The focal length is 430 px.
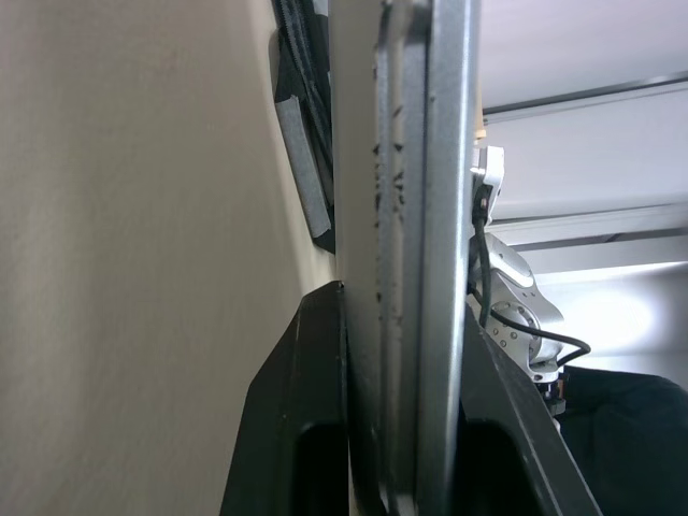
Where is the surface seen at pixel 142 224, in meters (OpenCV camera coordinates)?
(-0.047, -0.008, 0.097)

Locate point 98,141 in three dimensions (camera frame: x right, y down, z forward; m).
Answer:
(-0.052, -0.024, 0.089)

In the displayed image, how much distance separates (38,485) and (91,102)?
0.238 feet

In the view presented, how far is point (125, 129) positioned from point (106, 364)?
5.3 cm

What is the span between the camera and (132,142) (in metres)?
0.10

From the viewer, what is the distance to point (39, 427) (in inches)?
2.71

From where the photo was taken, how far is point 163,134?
11.0 centimetres

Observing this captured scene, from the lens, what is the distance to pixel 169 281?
4.08 inches

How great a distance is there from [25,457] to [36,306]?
2.4cm

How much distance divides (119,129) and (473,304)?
1.008 ft

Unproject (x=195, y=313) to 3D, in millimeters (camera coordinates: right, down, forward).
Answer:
(-39, 15, 111)

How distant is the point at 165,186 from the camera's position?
10.8 cm

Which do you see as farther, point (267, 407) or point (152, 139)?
point (152, 139)

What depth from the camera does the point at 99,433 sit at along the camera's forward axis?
0.08m

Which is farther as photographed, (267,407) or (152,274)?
(152,274)

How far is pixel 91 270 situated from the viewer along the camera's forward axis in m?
0.08

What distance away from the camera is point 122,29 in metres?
0.10

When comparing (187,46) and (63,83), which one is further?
(187,46)

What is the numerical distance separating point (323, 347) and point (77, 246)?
0.170ft

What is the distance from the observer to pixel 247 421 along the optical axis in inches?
2.43

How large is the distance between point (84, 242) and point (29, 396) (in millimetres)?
29
